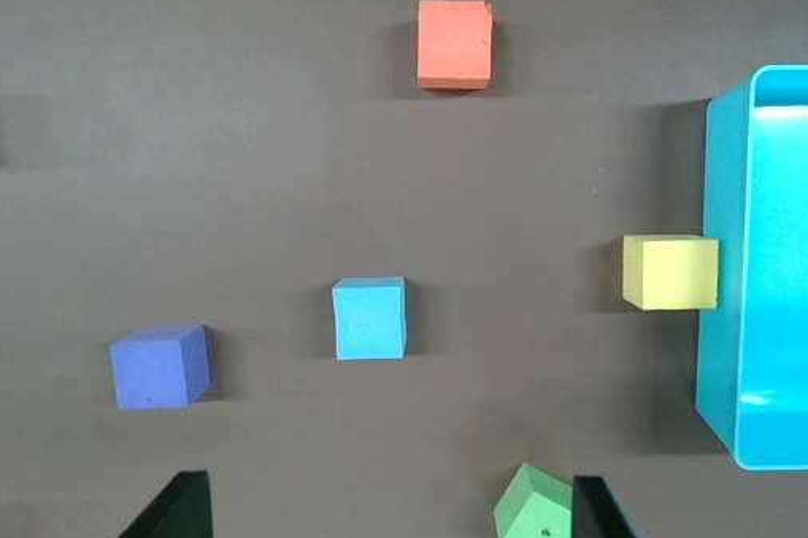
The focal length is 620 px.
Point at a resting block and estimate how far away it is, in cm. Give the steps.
Pixel: (159, 362)
Edges: (157, 327), (163, 406)
Apparent size = √((163 - 157)² + (406 - 327)²) = 79 px
Real size ≈ 7.3 cm
Depth = focal length × real size / apparent size = 620 × 7.3 / 79 = 57.3 cm
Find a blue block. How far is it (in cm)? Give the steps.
Pixel: (367, 302)
Edges: (336, 319), (406, 317)
Apparent size = √((406 - 336)² + (319 - 317)²) = 70 px
Real size ≈ 6.0 cm
Depth = focal length × real size / apparent size = 620 × 6.0 / 70 = 53.1 cm
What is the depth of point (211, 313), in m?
0.586
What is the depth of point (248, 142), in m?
0.564
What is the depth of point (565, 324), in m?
0.587
